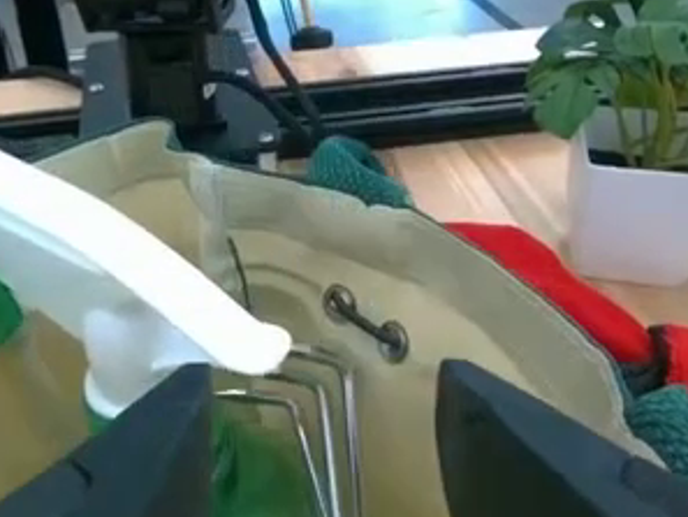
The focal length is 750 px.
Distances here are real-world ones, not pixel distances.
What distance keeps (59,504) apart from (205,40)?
0.417m

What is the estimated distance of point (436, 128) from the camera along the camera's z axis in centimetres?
50.5

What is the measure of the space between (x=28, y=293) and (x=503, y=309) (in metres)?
0.097

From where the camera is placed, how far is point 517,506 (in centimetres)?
8.3

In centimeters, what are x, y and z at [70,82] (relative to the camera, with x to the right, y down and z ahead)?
(-21.4, -13.8, 56.7)

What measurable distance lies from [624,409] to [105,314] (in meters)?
0.091

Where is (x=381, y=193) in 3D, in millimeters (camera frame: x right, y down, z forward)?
(8, -15, 179)

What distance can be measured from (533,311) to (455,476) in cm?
6.1

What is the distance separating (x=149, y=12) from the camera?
0.410 meters

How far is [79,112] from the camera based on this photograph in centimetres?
48.6

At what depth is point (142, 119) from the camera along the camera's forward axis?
45.9 centimetres

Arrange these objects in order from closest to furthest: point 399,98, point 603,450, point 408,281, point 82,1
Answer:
point 603,450 < point 408,281 < point 82,1 < point 399,98

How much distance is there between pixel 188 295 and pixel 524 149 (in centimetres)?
40.7

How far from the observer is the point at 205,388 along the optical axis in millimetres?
92

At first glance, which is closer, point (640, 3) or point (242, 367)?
point (242, 367)

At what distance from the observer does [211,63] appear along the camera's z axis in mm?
462

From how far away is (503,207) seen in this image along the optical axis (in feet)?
1.465

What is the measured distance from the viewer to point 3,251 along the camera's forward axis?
140 millimetres

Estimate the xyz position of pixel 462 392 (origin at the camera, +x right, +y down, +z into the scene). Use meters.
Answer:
(0.015, 0.017, 0.098)

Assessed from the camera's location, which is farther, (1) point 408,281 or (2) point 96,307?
(1) point 408,281

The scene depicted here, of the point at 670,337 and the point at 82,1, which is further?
the point at 82,1

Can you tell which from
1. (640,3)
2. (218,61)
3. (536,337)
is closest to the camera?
(536,337)
